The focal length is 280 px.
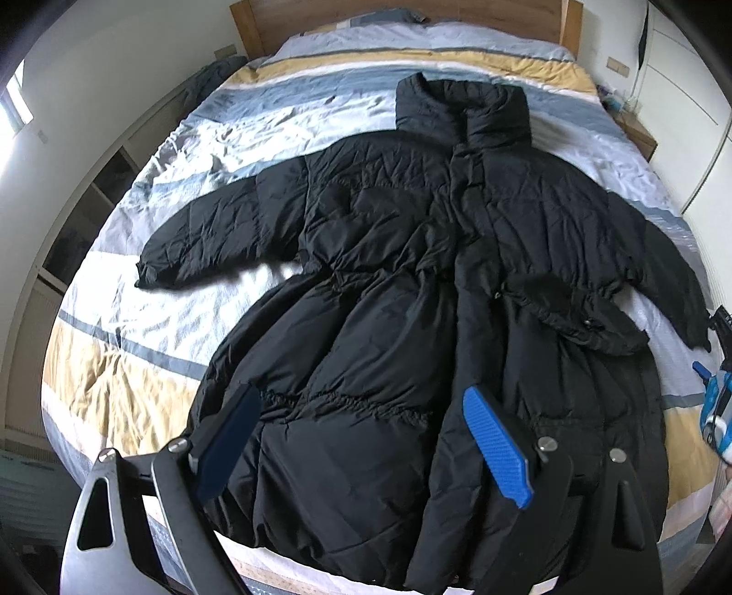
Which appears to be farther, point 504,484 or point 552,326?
point 552,326

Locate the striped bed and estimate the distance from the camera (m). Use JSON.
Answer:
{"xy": [137, 347], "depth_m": 0.372}

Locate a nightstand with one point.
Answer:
(633, 123)

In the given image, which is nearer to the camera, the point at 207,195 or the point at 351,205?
the point at 351,205

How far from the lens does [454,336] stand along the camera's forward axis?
0.259 m

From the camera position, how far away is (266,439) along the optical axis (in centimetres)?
25.0

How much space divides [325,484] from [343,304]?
0.602ft

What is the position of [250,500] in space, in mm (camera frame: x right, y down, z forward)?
(-111, 190, 213)

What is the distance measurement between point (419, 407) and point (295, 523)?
16.6 centimetres

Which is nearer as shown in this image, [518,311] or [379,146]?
[518,311]

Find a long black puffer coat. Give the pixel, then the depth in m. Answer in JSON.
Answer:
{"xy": [411, 284], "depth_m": 0.298}

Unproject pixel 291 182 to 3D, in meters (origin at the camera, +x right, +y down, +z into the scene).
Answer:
(-0.119, -0.207, 0.420)

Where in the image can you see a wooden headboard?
[411,9]

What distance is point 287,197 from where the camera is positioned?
0.399 m

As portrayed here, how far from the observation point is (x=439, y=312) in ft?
0.895

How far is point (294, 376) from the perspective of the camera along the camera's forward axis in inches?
10.50

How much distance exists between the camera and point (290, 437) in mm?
243

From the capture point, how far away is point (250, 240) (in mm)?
371

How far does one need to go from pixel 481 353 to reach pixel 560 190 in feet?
1.098

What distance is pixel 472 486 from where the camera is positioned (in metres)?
0.189

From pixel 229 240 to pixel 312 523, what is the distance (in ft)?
1.260
